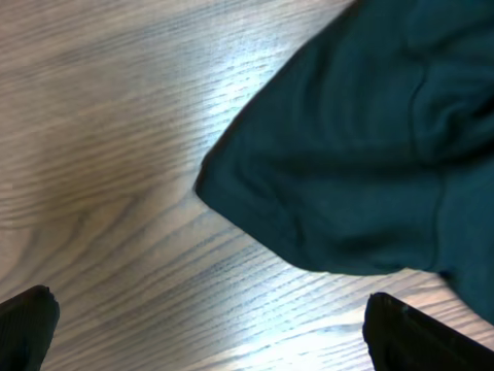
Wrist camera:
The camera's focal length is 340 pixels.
how far forward along the approach axis is the black garment at [371, 165] relative to the finger tips
4.8 inches
For alignment with the black garment at [371, 165], would you move the gripper left or right?
right
